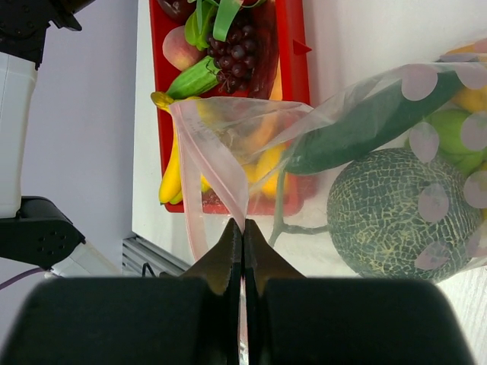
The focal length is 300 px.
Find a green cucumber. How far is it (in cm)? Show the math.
Location: (196, 79)
Opposite edges: (185, 70), (201, 94)
Span in pixels = sqrt((201 - 185)^2 + (94 - 70)^2) = 29 px
True span ≈ 4.8 cm
Depth = focal length * true span / span in pixels = 300 * 4.8 / 29 = 49.7 cm
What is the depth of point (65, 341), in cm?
3.0
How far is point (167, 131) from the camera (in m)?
0.545
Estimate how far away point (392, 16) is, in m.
0.341
